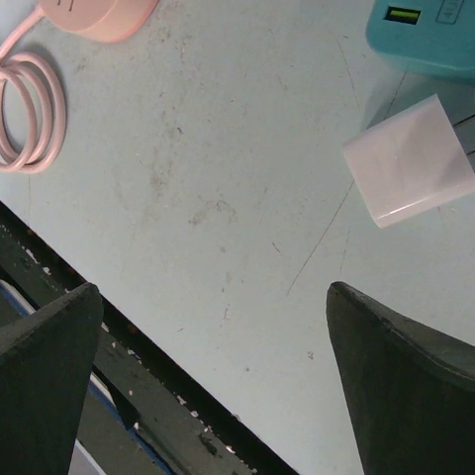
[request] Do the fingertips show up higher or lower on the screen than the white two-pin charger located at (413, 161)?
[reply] In the frame, the fingertips appear lower than the white two-pin charger located at (413, 161).
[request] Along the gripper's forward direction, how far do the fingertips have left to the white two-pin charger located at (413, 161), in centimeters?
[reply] About 5.0cm, forward only.
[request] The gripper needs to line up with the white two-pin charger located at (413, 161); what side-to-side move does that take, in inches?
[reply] Something like 3.2in to the right.
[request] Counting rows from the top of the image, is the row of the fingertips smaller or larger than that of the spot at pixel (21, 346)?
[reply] The row number is smaller for the fingertips.
